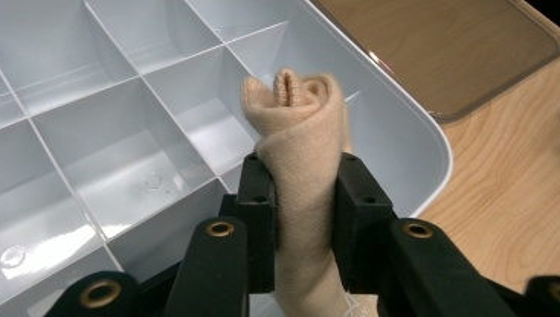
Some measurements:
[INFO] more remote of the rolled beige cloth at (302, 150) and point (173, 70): Point (173, 70).
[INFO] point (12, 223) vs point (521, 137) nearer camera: Point (12, 223).
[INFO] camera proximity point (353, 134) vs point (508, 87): Point (353, 134).
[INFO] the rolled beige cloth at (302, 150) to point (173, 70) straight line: 152 mm.
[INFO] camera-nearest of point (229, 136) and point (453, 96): Point (229, 136).
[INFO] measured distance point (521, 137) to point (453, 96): 78 mm.
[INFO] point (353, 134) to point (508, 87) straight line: 241 mm.
